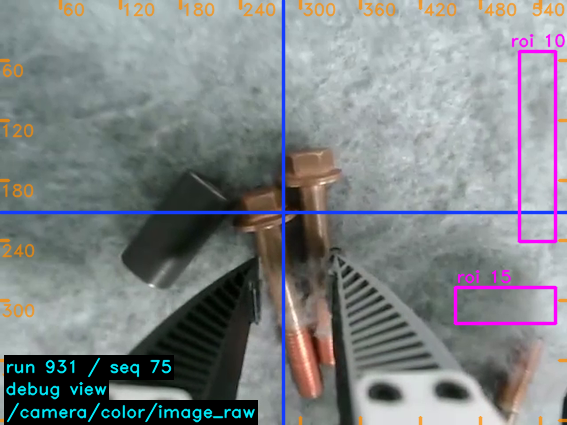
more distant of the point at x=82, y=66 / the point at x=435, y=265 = point at x=435, y=265
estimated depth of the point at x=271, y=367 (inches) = 5.5
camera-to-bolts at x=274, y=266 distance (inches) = 4.9
